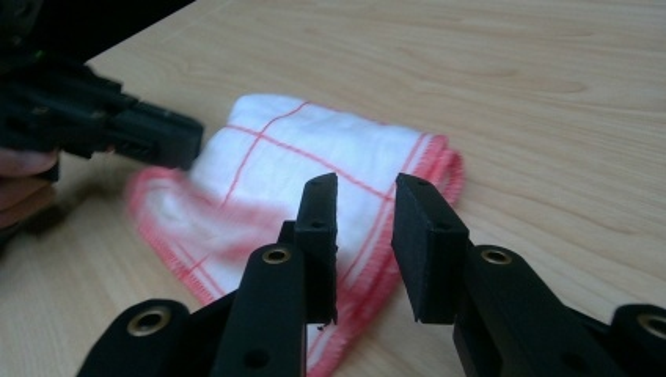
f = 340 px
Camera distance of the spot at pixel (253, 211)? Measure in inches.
~6.8 inches
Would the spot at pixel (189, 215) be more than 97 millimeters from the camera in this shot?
Yes
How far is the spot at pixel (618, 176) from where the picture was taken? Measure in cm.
~16.3 centimeters
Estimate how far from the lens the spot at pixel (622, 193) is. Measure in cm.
~15.7 centimeters
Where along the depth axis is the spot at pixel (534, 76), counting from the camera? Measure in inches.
~8.9 inches
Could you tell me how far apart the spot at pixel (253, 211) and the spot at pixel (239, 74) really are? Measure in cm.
~20.0 centimeters
